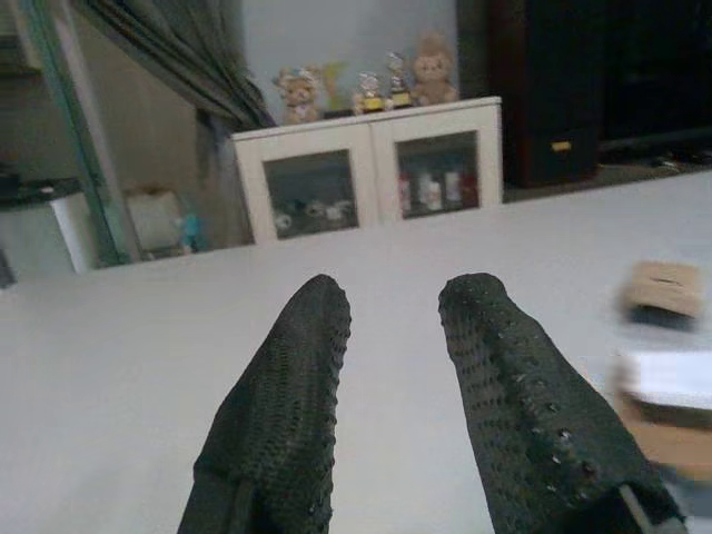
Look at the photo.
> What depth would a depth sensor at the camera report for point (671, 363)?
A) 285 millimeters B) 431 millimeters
A)
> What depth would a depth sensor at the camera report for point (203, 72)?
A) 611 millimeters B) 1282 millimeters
B)
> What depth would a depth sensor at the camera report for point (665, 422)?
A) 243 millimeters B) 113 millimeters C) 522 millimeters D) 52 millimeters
A)
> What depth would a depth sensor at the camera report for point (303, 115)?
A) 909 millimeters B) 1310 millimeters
B)
